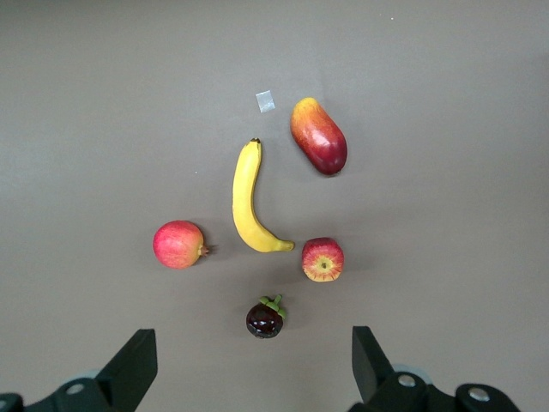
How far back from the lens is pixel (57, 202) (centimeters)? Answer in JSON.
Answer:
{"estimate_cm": 57.2}
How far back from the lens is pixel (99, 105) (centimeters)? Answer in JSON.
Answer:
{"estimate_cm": 54.2}
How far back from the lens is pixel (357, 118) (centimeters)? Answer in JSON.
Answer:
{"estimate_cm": 52.7}
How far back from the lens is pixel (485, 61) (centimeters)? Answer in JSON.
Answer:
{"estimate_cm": 50.5}
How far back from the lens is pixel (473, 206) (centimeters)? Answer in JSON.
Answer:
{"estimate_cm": 54.0}
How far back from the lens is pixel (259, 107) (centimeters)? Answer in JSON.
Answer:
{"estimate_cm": 53.2}
